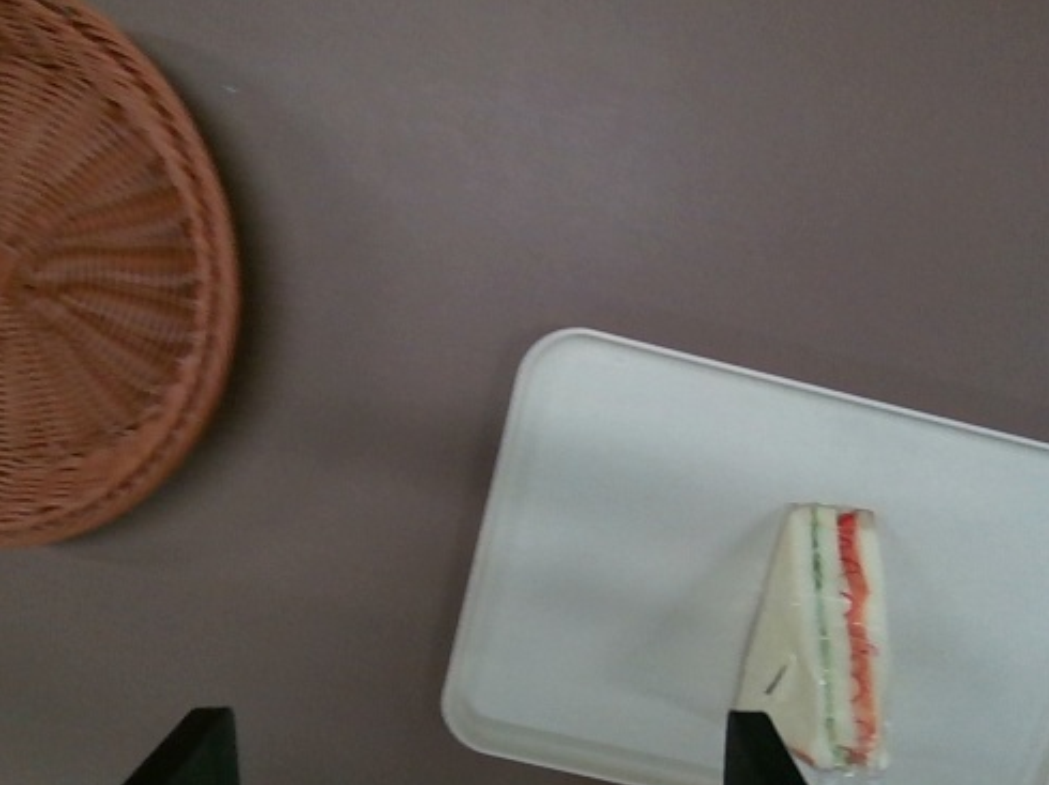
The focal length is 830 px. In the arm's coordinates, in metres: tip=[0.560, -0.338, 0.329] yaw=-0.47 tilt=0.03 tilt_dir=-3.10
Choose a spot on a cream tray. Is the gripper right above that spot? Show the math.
Cream tray: pixel (611, 550)
Where the gripper would land: (539, 446)
Gap right in the picture ≈ 0.040 m
Gap up in the picture ≈ -0.064 m
Picture right, in the arm's axes = (cos(yaw), sin(yaw)) = (cos(-0.47), sin(-0.47)) = (0.892, -0.453)
Picture up, in the arm's axes = (-sin(yaw), cos(yaw)) = (0.453, 0.892)
Move = gap right × picture right + gap up × picture up = 0.040 × (0.892, -0.453) + (-0.064) × (0.453, 0.892) = (0.007, -0.075) m
Target = tip + move = (0.560, -0.338) + (0.007, -0.075) = (0.567, -0.413) m
Distance to move = √(0.007² + (-0.075)²) = 0.075 m
Lined up (within 0.02 m)? 0.075 ≥ 0.02, so no
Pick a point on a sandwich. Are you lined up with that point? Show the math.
Sandwich: pixel (831, 625)
Where the gripper would land: (539, 446)
Gap right in the picture ≈ 0.154 m
Gap up in the picture ≈ -0.089 m
Picture right, in the arm's axes = (cos(yaw), sin(yaw)) = (cos(-0.47), sin(-0.47)) = (0.892, -0.453)
Picture up, in the arm's axes = (-sin(yaw), cos(yaw)) = (0.453, 0.892)
Move = gap right × picture right + gap up × picture up = 0.154 × (0.892, -0.453) + (-0.089) × (0.453, 0.892) = (0.097, -0.149) m
Target = tip + move = (0.560, -0.338) + (0.097, -0.149) = (0.657, -0.487) m
Distance to move = √(0.097² + (-0.149)²) = 0.178 m
Lined up (within 0.02 m)? 0.178 ≥ 0.02, so no
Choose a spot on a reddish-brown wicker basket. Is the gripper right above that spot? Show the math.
Reddish-brown wicker basket: pixel (7, 251)
Where the gripper would land: (539, 446)
Gap right in the picture ≈ -0.285 m
Gap up in the picture ≈ 0.113 m
Picture right, in the arm's axes = (cos(yaw), sin(yaw)) = (cos(-0.47), sin(-0.47)) = (0.892, -0.453)
Picture up, in the arm's axes = (-sin(yaw), cos(yaw)) = (0.453, 0.892)
Move = gap right × picture right + gap up × picture up = -0.285 × (0.892, -0.453) + 0.113 × (0.453, 0.892) = (-0.203, 0.230) m
Target = tip + move = (0.560, -0.338) + (-0.203, 0.230) = (0.357, -0.108) m
Distance to move = √((-0.203)² + 0.230²) = 0.307 m
Lined up (within 0.02 m)? 0.307 ≥ 0.02, so no
